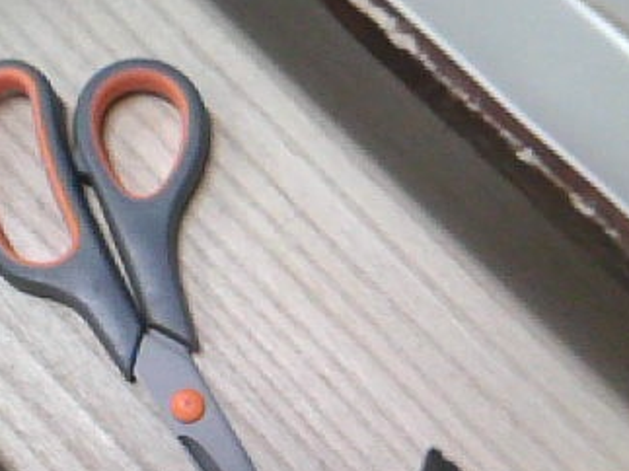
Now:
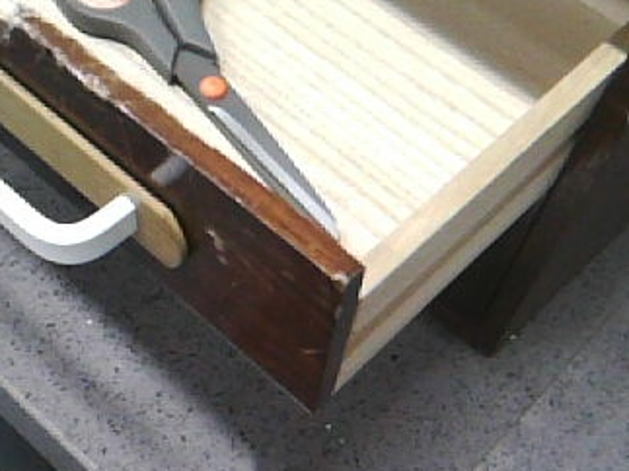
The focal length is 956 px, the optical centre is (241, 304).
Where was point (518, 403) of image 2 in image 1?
out of view
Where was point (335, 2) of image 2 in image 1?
[366, 226]
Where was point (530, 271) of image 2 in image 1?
out of view
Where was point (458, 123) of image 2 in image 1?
[523, 452]
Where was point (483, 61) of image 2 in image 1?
[565, 338]
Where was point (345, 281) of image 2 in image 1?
out of view
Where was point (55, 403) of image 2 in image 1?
out of view
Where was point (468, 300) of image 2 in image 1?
out of view
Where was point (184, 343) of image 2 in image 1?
out of view
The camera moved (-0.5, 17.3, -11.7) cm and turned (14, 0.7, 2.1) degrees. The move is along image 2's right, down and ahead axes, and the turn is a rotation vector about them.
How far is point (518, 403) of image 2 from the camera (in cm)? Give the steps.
Match in image 1: out of view, so can't triangulate
Estimated depth: about 44.6 cm
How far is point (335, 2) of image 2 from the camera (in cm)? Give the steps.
Match in image 1: (366, 226)
Lens distortion: small
With the camera's turn undone = (366, 226) rotated by (-14, -0.7, -2.1) degrees = (357, 457)
Shift in y = 457 - 2 = 455 px
Pixels from centre = 457 - 304 = 153 px
Depth = (focal length * move down - pixels from centre * move ahead) / shift = (956 * 17.3 - 153 * (-11.7)) / 455 = (16538.8 - (-1790.1)) / 455 = 18328.9 / 455 = 40.3 cm
